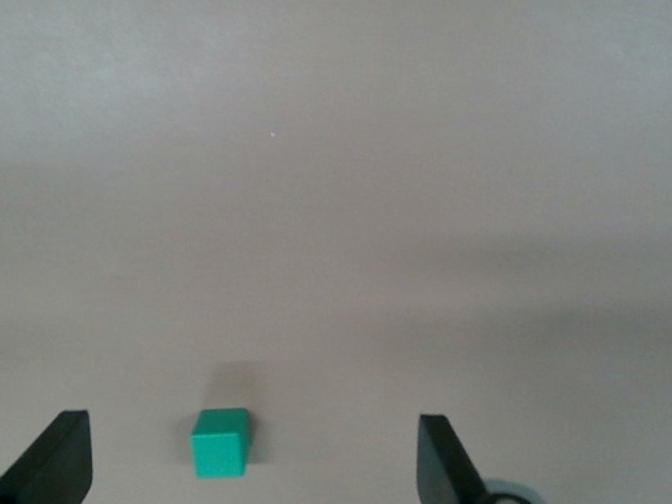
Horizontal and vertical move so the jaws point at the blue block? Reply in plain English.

Aiming the tool tip at the blue block without moving forward requires 0.058 m left and 0.189 m down.

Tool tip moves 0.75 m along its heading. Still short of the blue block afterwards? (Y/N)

N

